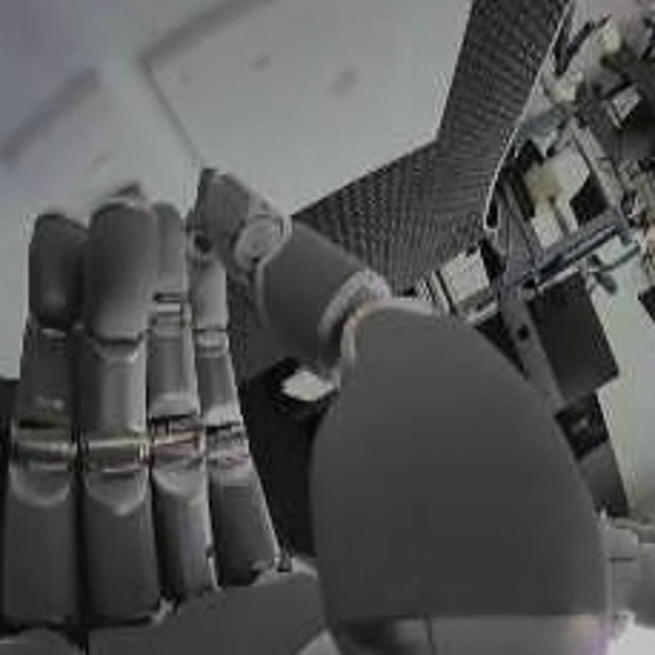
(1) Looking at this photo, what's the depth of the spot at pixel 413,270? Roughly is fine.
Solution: ~59 cm
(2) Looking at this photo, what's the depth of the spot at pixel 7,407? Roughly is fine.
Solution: ~29 cm
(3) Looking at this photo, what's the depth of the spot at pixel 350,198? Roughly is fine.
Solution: ~31 cm
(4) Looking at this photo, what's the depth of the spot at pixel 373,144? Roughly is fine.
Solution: ~25 cm
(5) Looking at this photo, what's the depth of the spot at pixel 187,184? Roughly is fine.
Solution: ~19 cm
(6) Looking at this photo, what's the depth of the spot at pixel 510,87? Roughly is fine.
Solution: ~27 cm
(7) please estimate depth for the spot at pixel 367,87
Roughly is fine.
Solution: ~20 cm
